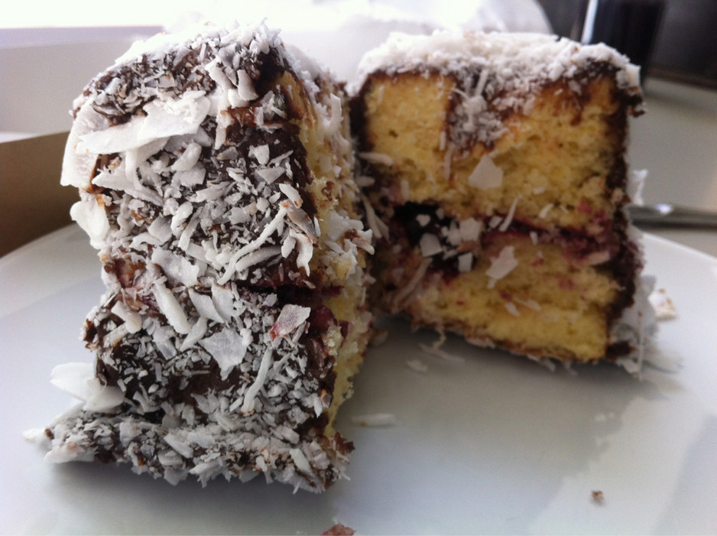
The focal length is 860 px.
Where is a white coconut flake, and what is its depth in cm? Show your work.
Pixel: (257, 382)
Opposite edges: (244, 414), (272, 348)
Span in the image = √((272 − 244)² + (414 − 348)²) = 72 px
True span ≈ 1.0 cm
Depth = focal length × true span / span in the image = 860 × 1.0 / 72 = 11.9 cm
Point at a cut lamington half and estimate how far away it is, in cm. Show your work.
Pixel: (218, 263)
Opposite edges: (218, 30), (218, 473)
Span in the image = 473 − 30 = 443 px
True span ≈ 6.3 cm
Depth = focal length × true span / span in the image = 860 × 6.3 / 443 = 12.2 cm
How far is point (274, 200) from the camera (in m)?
0.12
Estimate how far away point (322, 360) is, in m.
0.12
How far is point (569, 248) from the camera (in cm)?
16.0
